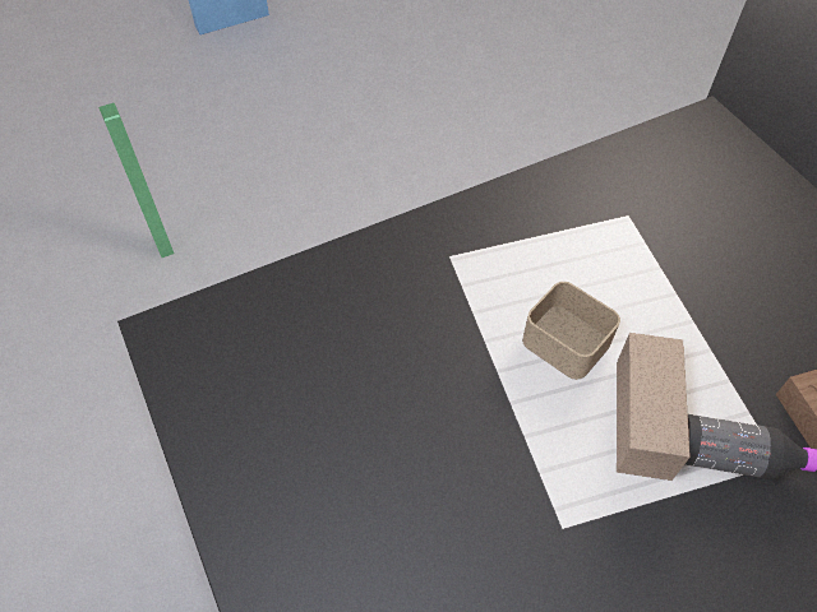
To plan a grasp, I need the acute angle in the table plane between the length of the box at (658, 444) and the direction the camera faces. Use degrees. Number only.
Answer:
9
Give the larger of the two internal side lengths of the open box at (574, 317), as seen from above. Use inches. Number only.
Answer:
4.2
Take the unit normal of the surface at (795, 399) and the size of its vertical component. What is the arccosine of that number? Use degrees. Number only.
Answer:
89
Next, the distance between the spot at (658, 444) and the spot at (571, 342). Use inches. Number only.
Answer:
9.1
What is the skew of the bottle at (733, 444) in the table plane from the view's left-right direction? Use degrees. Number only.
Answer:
11
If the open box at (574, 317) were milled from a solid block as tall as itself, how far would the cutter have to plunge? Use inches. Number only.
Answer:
2.4
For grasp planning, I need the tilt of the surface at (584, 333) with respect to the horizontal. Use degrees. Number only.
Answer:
0
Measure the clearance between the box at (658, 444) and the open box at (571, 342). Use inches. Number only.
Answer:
0.8
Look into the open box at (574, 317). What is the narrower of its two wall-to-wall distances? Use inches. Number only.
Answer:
3.7
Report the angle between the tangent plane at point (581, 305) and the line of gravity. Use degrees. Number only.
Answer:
0
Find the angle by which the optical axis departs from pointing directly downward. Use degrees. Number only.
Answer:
35
